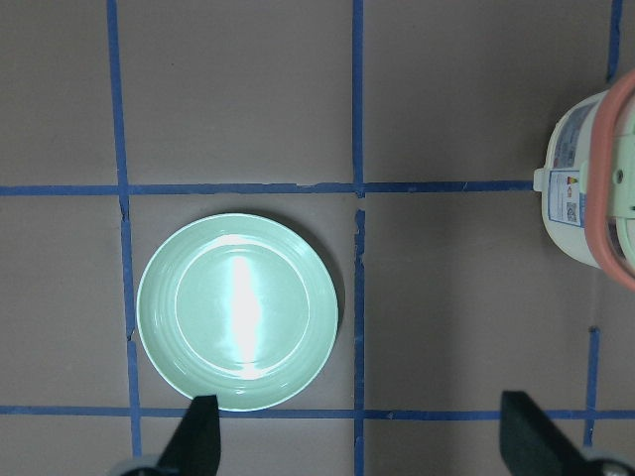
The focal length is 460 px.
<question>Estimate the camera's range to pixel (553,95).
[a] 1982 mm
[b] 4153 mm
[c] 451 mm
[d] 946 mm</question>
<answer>[c] 451 mm</answer>
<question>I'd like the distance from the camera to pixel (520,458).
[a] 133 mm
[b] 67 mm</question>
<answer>[a] 133 mm</answer>
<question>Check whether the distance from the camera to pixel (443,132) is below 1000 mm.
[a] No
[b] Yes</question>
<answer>[b] Yes</answer>
